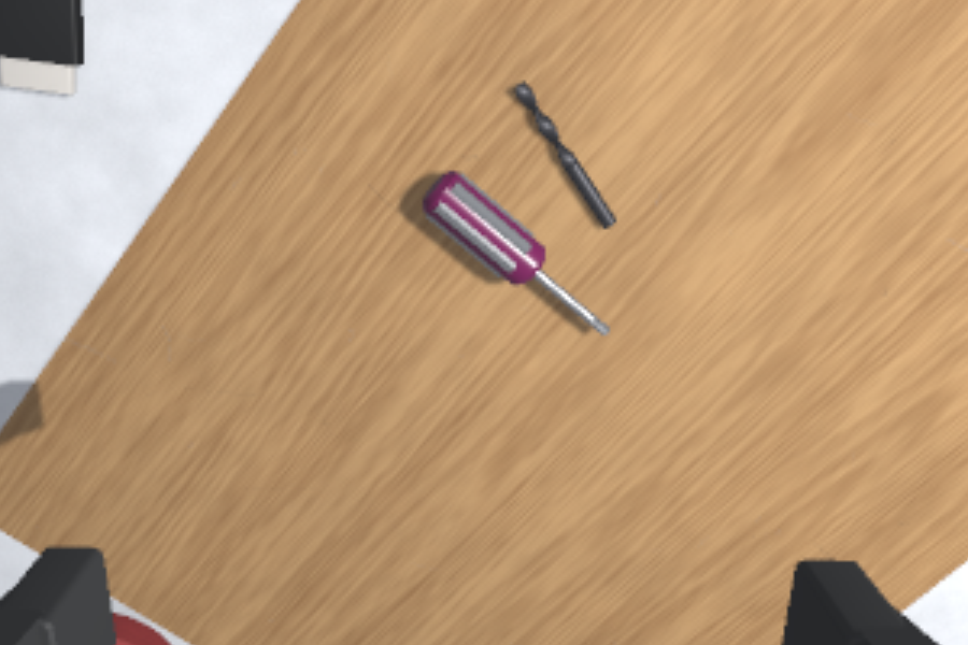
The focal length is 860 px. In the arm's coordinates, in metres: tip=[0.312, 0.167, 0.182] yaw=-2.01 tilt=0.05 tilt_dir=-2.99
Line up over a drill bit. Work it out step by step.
Drill bit: at (566, 159)
Going straight down, the gripper lands at: (429, 209)
Error right in the picture ≈ 0.060 m
Error up in the picture ≈ 0.018 m
Picture right, in the arm's axes = (cos(yaw), sin(yaw)) = (cos(-2.01), sin(-2.01)) = (-0.425, -0.905)
Picture up, in the arm's axes = (-sin(yaw), cos(yaw)) = (0.905, -0.425)
Move = error right * picture right + error up * picture up = 0.060 * (-0.425, -0.905) + 0.018 * (0.905, -0.425) = (-0.009, -0.062) m
New position = tip + move = (0.312, 0.167) + (-0.009, -0.062) = (0.303, 0.105) m
Distance to move = sqrt((-0.009)^2 + (-0.062)^2) = 0.063 m
Lined up before moving (within 0.02 m)? 0.063 >= 0.02, so no
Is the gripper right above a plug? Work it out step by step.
Plug: at (37, 20)
Going straight down, the gripper lands at: (429, 209)
Error right in the picture ≈ -0.158 m
Error up in the picture ≈ 0.075 m
Picture right, in the arm's axes = (cos(yaw), sin(yaw)) = (cos(-2.01), sin(-2.01)) = (-0.425, -0.905)
Picture up, in the arm's axes = (-sin(yaw), cos(yaw)) = (0.905, -0.425)
Move = error right * picture right + error up * picture up = -0.158 * (-0.425, -0.905) + 0.075 * (0.905, -0.425) = (0.135, 0.111) m
New position = tip + move = (0.312, 0.167) + (0.135, 0.111) = (0.447, 0.278) m
Distance to move = sqrt(0.135^2 + 0.111^2) = 0.175 m
Lined up (within 0.02 m)? 0.175 >= 0.02, so no
